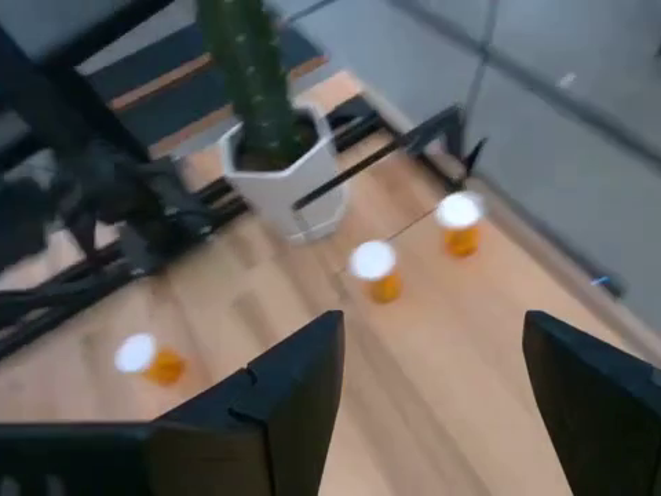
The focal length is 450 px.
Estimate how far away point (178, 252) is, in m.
0.649
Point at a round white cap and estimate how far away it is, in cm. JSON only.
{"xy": [460, 211], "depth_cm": 47.6}
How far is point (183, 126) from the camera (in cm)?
216.6
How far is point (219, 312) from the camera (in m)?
0.590
